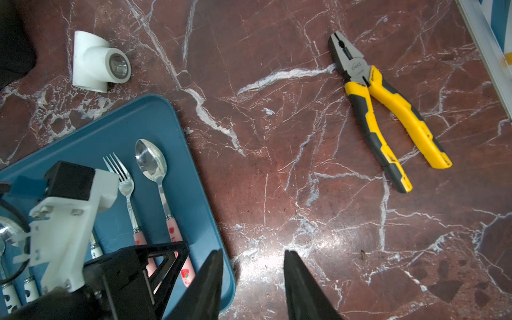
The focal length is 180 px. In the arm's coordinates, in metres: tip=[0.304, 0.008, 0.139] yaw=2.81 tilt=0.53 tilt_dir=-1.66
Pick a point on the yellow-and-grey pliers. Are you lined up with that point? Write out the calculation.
Yellow-and-grey pliers: at (367, 82)
Going straight down, the gripper lands at: (267, 206)
Error right in the picture ≈ 0.106 m
Error up in the picture ≈ 0.131 m
Picture right, in the arm's axes = (cos(yaw), sin(yaw)) = (cos(2.81), sin(2.81)) = (-0.946, 0.326)
Picture up, in the arm's axes = (-sin(yaw), cos(yaw)) = (-0.326, -0.946)
Move = error right × picture right + error up × picture up = 0.106 × (-0.946, 0.326) + 0.131 × (-0.326, -0.946) = (-0.143, -0.089) m
Target = tip + move = (0.304, 0.008) + (-0.143, -0.089) = (0.161, -0.081) m
Distance to move = √((-0.143)² + (-0.089)²) = 0.168 m
Lined up (within 0.02 m)? 0.168 ≥ 0.02, so no
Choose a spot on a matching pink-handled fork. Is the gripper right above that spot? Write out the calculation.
Matching pink-handled fork: at (116, 167)
Going straight down, the gripper lands at: (267, 206)
Error right in the picture ≈ -0.205 m
Error up in the picture ≈ 0.044 m
Picture right, in the arm's axes = (cos(yaw), sin(yaw)) = (cos(2.81), sin(2.81)) = (-0.946, 0.326)
Picture up, in the arm's axes = (-sin(yaw), cos(yaw)) = (-0.326, -0.946)
Move = error right × picture right + error up × picture up = -0.205 × (-0.946, 0.326) + 0.044 × (-0.326, -0.946) = (0.180, -0.108) m
Target = tip + move = (0.304, 0.008) + (0.180, -0.108) = (0.484, -0.100) m
Distance to move = √(0.180² + (-0.108)²) = 0.210 m
Lined up (within 0.02 m)? 0.210 ≥ 0.02, so no
